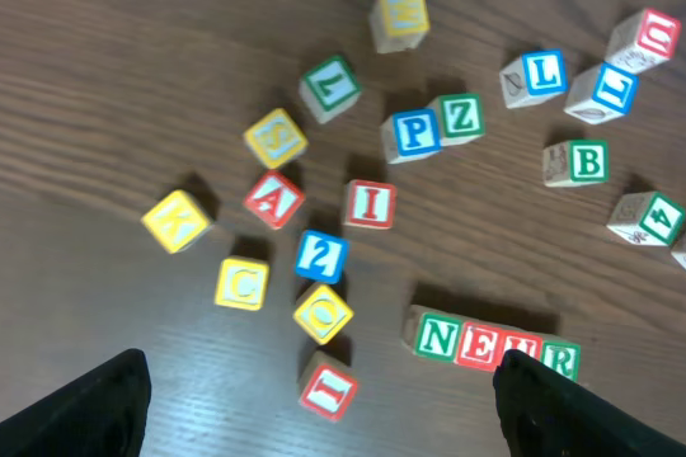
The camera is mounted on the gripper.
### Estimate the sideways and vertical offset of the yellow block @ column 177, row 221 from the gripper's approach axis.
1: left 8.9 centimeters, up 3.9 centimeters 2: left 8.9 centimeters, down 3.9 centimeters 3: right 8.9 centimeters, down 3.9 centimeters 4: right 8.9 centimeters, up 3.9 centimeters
2: left 8.9 centimeters, down 3.9 centimeters

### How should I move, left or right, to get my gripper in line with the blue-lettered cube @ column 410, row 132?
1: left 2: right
2: right

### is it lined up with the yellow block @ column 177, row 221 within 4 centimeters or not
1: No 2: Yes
1: No

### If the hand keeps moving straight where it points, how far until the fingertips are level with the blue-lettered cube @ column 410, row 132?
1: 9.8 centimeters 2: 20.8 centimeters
2: 20.8 centimeters

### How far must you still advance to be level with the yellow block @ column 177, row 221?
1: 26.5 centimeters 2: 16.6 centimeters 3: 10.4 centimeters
2: 16.6 centimeters

